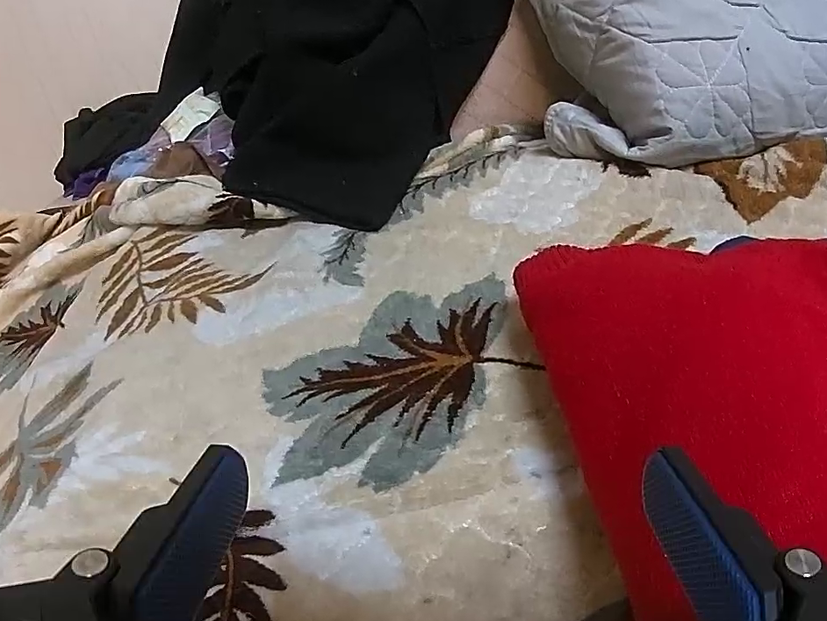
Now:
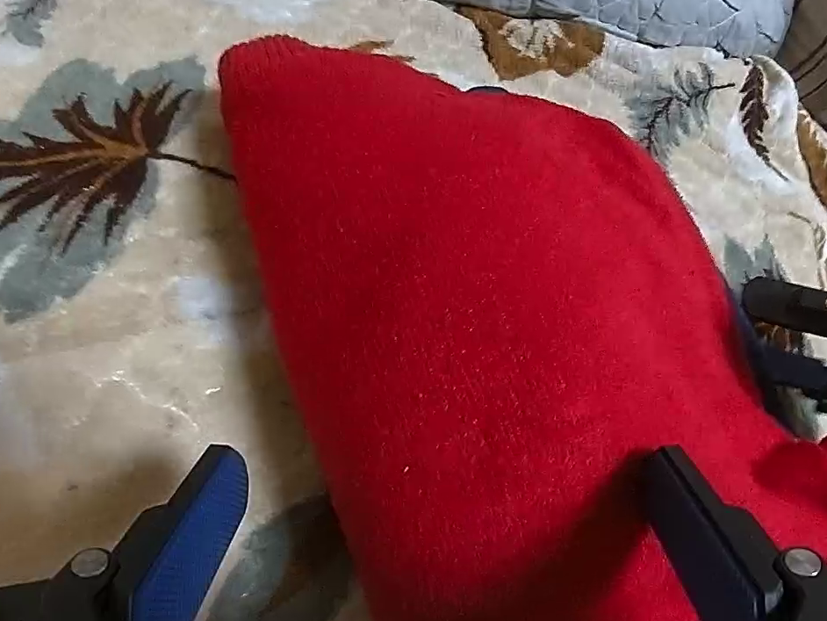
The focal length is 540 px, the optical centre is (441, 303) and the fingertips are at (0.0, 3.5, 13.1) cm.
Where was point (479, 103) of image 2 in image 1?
[714, 268]
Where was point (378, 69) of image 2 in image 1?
[638, 257]
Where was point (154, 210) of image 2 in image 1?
[485, 402]
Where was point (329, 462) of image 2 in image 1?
[625, 564]
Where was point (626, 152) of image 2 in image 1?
out of view
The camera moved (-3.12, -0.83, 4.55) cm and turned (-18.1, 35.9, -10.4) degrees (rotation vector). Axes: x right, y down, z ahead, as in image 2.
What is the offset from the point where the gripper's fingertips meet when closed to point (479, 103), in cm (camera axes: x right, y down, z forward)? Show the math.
Match in image 1: (714, 268)
Lens distortion: too large to triangulate
Depth ~ 16.7 cm
Right of the camera ~ 1.2 cm
Down from the camera ~ -6.5 cm
Offset = (right, down, depth) - fingertips = (1.2, -6.5, 16.7) - (0.0, 3.5, 13.1) = (1.2, -10.0, 3.6) cm
Would the fingertips close on that exact spot? no
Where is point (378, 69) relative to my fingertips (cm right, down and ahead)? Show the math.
Match in image 1: (638, 257)
Lens distortion: too large to triangulate
Depth ~ 17.3 cm
Right of the camera ~ -2.2 cm
Down from the camera ~ -8.1 cm
Offset = (right, down, depth) - fingertips = (-2.2, -8.1, 17.3) - (0.0, 3.5, 13.1) = (-2.2, -11.6, 4.2) cm
Would the fingertips close on that exact spot? no
